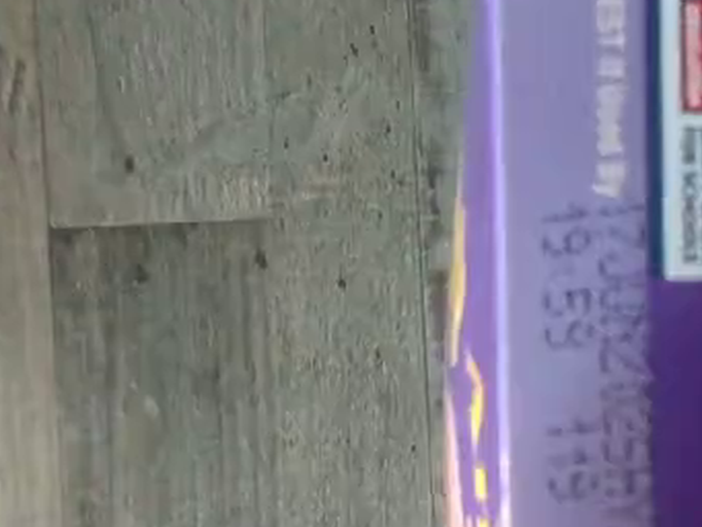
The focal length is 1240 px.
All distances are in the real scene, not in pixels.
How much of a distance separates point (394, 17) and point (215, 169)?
0.09 metres

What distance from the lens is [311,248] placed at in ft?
1.57

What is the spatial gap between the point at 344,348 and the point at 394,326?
0.069 ft

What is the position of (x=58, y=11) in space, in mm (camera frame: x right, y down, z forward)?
(-111, -95, 481)

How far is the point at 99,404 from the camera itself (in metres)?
0.47

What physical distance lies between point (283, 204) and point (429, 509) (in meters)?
0.13

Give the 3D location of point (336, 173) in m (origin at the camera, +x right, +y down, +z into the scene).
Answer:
(-0.006, -0.034, 0.479)

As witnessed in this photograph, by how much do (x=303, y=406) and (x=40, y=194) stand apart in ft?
0.42

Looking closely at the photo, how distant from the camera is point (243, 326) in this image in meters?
0.48

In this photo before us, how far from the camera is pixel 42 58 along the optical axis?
48.1 cm

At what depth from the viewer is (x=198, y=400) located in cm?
47.5

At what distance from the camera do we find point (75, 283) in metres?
0.48

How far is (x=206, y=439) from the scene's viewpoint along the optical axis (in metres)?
0.47

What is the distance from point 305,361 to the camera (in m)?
0.48

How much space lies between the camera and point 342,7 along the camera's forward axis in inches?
18.98

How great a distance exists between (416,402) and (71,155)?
16.3 cm

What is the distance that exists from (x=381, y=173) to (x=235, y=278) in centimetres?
6.9

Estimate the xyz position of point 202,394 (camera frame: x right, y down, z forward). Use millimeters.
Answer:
(-57, 50, 475)
